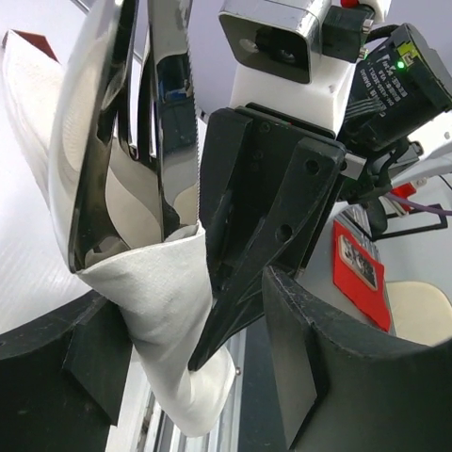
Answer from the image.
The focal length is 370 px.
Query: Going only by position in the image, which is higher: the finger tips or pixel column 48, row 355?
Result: The finger tips.
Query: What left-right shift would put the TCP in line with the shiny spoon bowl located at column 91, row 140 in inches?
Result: 0.8 inches to the left.
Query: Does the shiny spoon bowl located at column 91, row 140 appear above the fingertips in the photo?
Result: Yes.
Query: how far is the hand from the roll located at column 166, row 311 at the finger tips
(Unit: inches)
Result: 1.6 inches.
